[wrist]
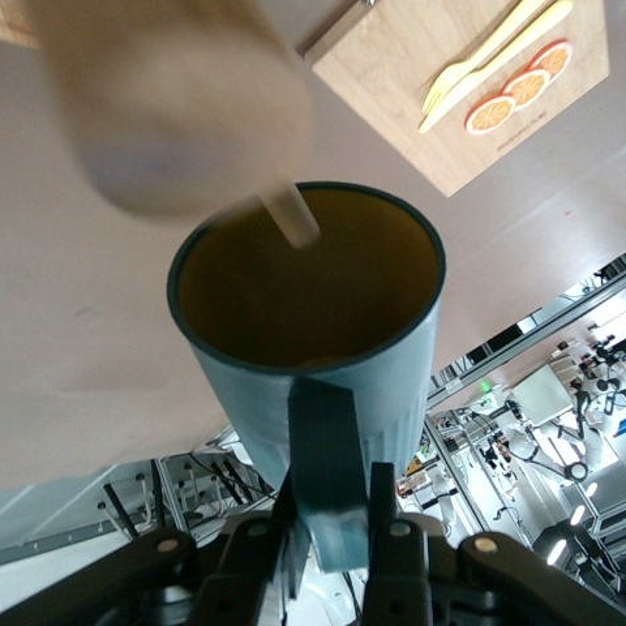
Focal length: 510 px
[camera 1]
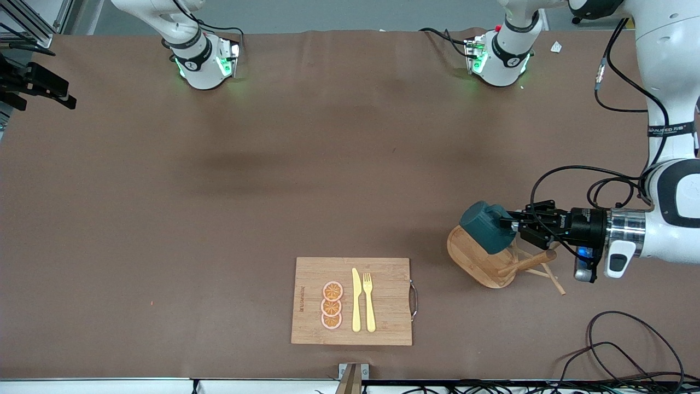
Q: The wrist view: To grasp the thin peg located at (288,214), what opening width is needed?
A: 1.3 centimeters
